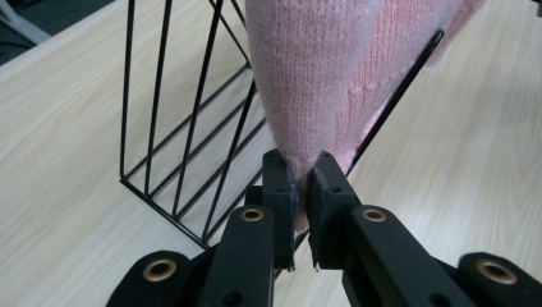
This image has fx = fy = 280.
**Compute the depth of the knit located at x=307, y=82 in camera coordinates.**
The camera sees the knit located at x=307, y=82 at a depth of 7.3 centimetres.

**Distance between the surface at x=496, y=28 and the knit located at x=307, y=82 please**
The vector from the surface at x=496, y=28 to the knit located at x=307, y=82 has a length of 49.6 centimetres.

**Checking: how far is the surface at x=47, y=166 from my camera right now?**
From where the picture was taken, the surface at x=47, y=166 is about 25.4 centimetres away.

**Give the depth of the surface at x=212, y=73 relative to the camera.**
The surface at x=212, y=73 has a depth from the camera of 32.5 centimetres.

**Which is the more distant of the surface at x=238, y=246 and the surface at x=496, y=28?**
Given the surface at x=238, y=246 and the surface at x=496, y=28, the farther one from the lens is the surface at x=496, y=28.

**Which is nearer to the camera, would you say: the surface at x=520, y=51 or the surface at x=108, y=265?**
Looking at the surface at x=520, y=51 and the surface at x=108, y=265, the camera sits closer to the surface at x=108, y=265.

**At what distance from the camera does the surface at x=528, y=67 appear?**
As far as I can tell, the surface at x=528, y=67 is 37.2 centimetres from the camera.

